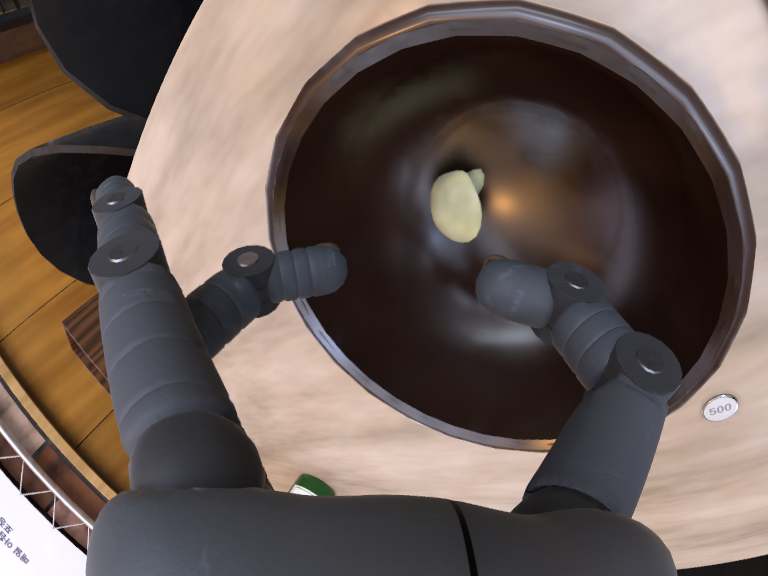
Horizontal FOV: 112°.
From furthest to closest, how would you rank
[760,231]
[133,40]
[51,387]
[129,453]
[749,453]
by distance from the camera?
[51,387] > [133,40] > [749,453] > [760,231] > [129,453]

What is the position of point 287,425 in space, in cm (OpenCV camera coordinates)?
(-11.9, 17.0, 45.4)

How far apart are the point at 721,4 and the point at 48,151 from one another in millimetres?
585

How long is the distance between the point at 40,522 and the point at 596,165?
3.390 feet

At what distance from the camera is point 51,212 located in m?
0.51

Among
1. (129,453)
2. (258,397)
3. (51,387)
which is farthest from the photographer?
(51,387)

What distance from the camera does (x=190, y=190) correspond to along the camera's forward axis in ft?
0.93

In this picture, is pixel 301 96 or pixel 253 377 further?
pixel 253 377

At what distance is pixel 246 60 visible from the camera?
0.634 feet

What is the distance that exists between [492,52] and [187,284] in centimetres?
36.1

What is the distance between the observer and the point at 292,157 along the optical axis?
4.68 inches

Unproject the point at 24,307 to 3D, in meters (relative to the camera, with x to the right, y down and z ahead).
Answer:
(-0.834, 0.045, 0.638)

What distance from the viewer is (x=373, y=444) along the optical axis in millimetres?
380

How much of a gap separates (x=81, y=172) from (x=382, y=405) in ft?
2.08

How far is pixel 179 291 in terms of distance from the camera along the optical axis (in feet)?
0.23

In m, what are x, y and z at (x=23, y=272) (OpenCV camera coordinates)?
(-0.858, -0.037, 0.653)

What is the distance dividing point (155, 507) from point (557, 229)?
170 mm

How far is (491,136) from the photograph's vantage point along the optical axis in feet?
0.49

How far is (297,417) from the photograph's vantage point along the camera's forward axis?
42.5 centimetres

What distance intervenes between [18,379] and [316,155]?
3.090 feet

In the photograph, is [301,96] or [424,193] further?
[424,193]

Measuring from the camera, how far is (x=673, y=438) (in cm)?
20.6

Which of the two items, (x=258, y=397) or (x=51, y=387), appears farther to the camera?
(x=51, y=387)
